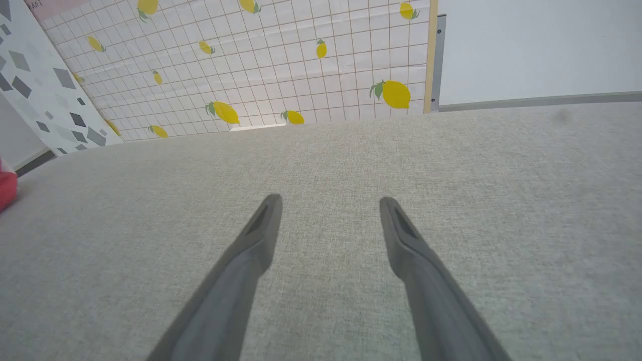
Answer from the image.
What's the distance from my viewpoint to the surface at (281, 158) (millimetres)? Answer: approximately 242 millimeters
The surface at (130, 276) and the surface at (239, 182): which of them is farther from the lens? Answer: the surface at (239, 182)
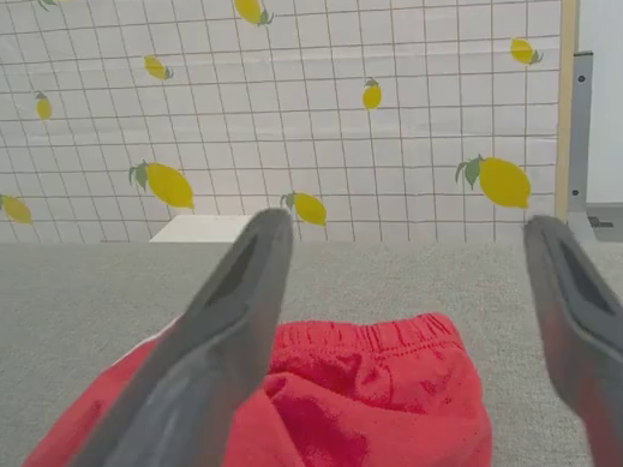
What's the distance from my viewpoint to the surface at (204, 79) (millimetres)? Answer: approximately 998 millimeters
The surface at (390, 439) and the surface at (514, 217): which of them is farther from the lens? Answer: the surface at (514, 217)
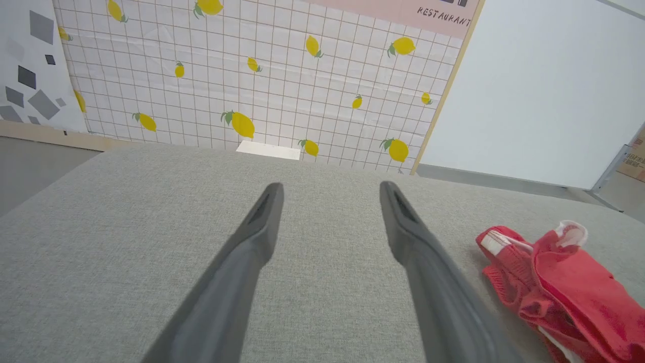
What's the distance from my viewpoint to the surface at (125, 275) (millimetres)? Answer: approximately 209 millimeters
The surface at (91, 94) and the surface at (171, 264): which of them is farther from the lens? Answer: the surface at (91, 94)
